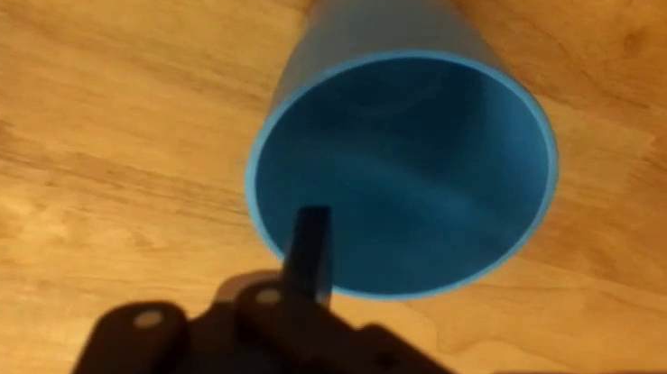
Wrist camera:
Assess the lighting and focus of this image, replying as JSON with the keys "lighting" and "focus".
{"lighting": "warm, with the foreground in shadow", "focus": "soft and somewhat blurry"}

In this picture, how far from the camera is the blue cup seen at column 397, row 160? In centimeters, please. Reply in plain English.
The camera depth at the blue cup seen at column 397, row 160 is 21.9 centimetres.

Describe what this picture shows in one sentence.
A dark gripper reaches toward the open mouth of an empty-looking blue cup on a light wood-grain surface.

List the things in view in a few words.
blue cup, dark gripper, wooden surface

Give the depth of point column 338, row 250 relative to the camera. In centimeters, please. Reply in plain English.
The camera is separated from point column 338, row 250 by 18.5 centimetres.

Need depth of point column 650, row 158 from the camera. In centimeters, please. Reply in plain English.
Along the camera's viewing axis, point column 650, row 158 is 26.3 centimetres out.

